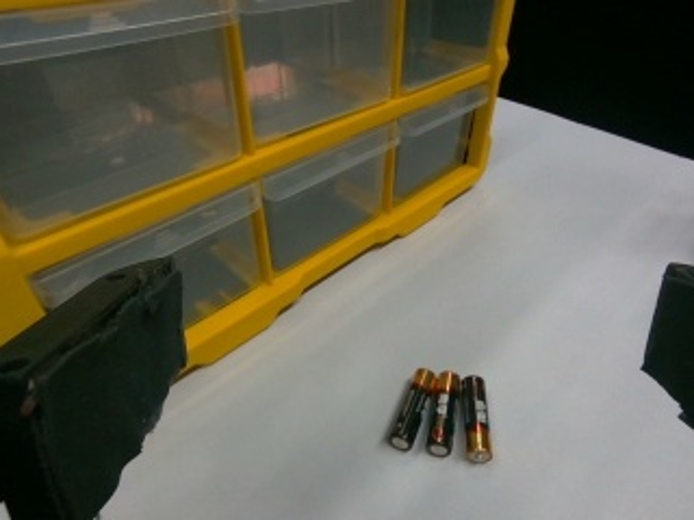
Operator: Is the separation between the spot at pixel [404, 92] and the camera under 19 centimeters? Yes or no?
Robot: No.
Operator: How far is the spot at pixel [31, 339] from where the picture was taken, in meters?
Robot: 0.067 meters.
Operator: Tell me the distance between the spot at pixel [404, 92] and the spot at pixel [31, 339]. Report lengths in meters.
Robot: 0.306 meters.
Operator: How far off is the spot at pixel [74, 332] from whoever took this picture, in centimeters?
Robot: 6.6 centimeters.
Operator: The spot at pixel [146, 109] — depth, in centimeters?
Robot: 21.1 centimeters.
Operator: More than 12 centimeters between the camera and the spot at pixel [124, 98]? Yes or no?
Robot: Yes.
